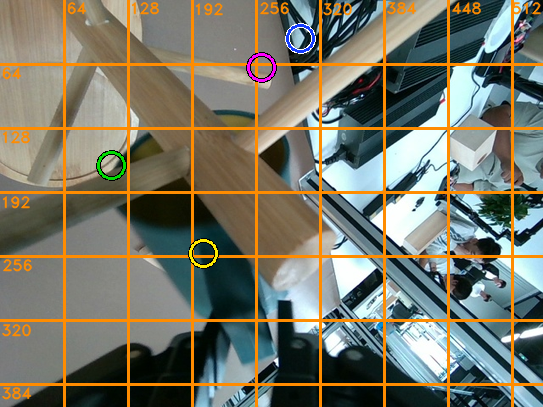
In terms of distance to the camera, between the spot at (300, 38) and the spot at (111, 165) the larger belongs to the spot at (300, 38).
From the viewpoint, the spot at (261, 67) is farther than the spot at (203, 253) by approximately 29.6 centimeters.
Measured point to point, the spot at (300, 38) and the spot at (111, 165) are 27.9 centimeters apart.
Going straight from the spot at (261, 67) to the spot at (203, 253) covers 35.3 centimeters.
